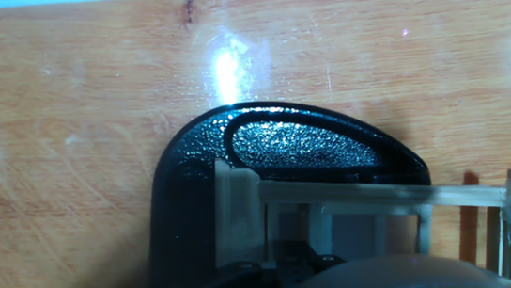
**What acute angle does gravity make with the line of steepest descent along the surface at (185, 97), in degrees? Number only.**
90

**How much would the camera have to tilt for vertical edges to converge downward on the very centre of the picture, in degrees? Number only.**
7

